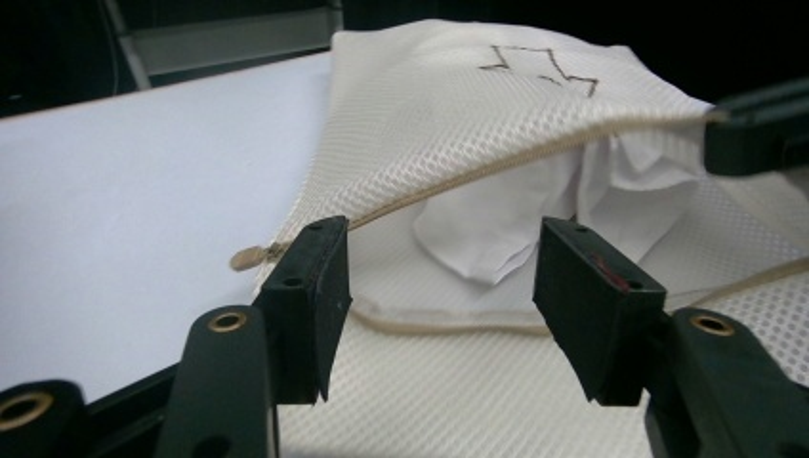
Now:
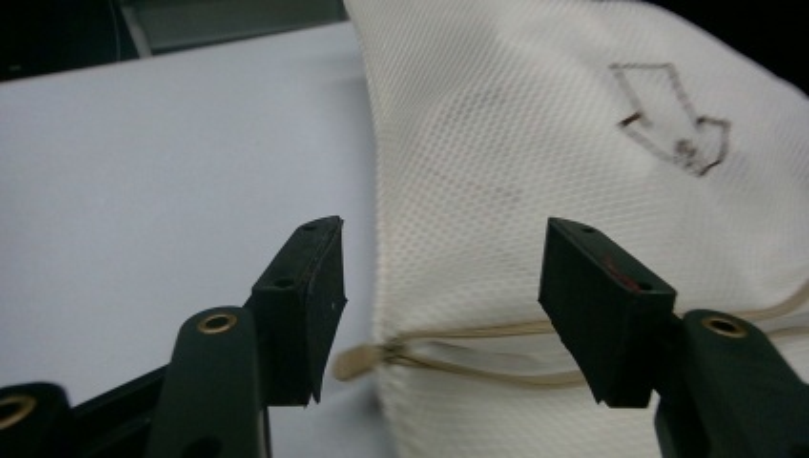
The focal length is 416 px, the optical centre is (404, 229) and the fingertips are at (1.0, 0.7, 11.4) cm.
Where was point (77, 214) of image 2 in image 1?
[92, 230]
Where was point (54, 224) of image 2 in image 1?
[72, 238]
